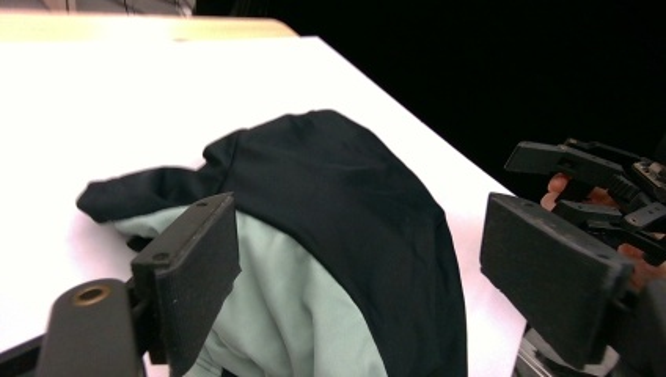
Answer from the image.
What's the distance from my viewpoint to the spot at column 24, row 292? Tell me briefly. Answer: Roughly 19.5 cm from the viewpoint.
Give the range difference of the spot at column 270, row 156 relative to the spot at column 162, row 346. Tell me briefly. Answer: I'd say 16.6 cm.
What's the distance to the spot at column 404, row 294 from the camera position? Tell me briefly. Answer: Around 17.2 cm.
